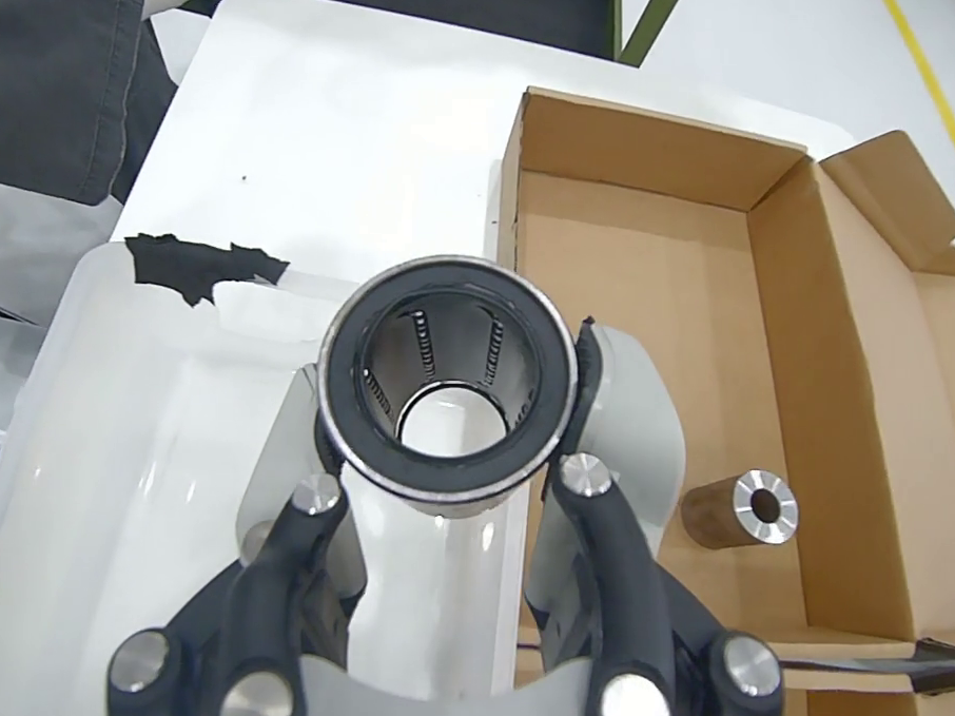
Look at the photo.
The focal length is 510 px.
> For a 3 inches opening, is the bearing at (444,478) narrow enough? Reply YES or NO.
YES
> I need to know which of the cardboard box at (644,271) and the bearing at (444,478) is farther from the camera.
It's the cardboard box.
